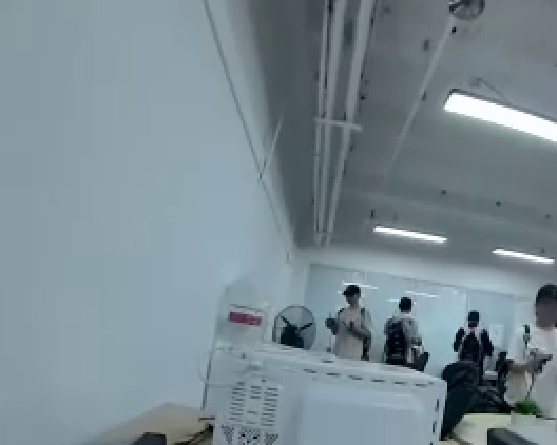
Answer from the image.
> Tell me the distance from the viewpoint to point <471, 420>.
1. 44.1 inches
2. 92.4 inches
1
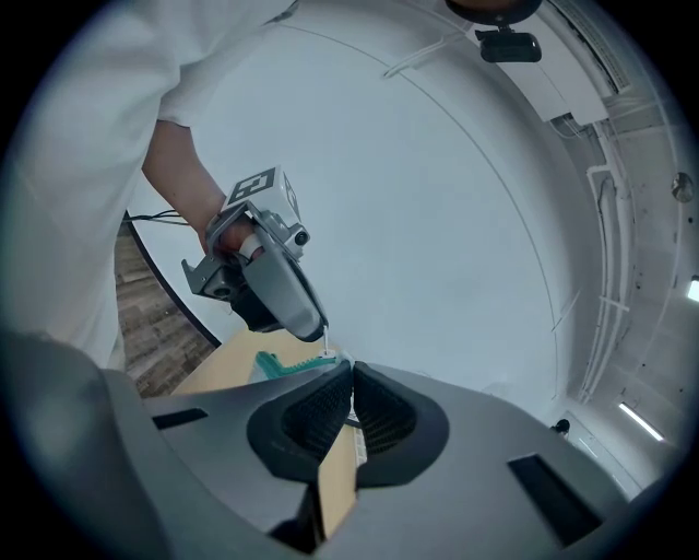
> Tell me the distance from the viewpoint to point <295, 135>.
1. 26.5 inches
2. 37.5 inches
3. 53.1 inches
1
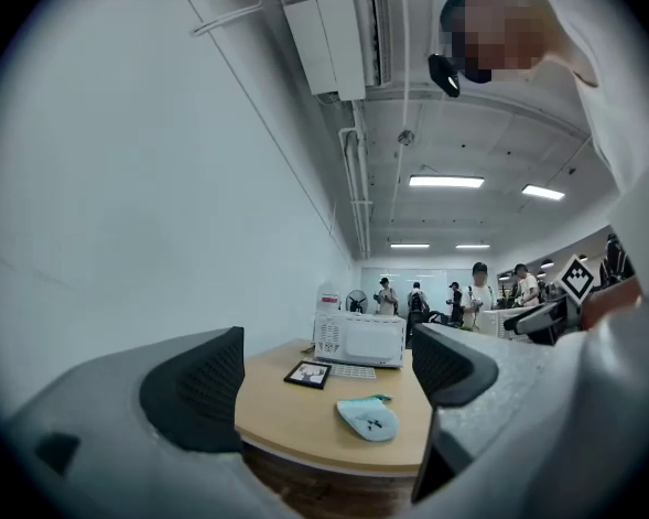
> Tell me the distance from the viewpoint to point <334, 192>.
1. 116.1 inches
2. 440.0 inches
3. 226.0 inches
1
